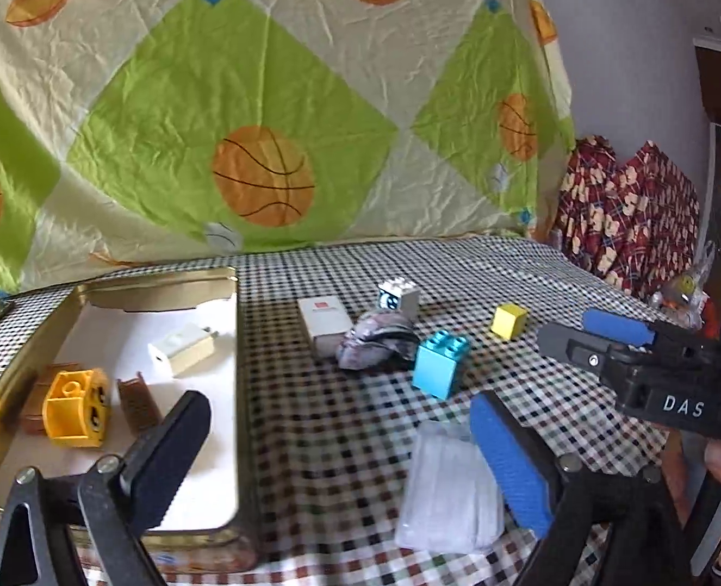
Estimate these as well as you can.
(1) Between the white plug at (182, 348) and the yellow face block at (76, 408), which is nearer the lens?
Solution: yellow face block
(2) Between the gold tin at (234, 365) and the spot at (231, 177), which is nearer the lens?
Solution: gold tin at (234, 365)
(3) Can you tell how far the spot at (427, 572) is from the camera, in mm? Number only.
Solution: 117
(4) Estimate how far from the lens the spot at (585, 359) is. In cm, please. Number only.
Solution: 13.2
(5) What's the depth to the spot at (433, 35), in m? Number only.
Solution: 0.461
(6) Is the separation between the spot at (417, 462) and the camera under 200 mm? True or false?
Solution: true
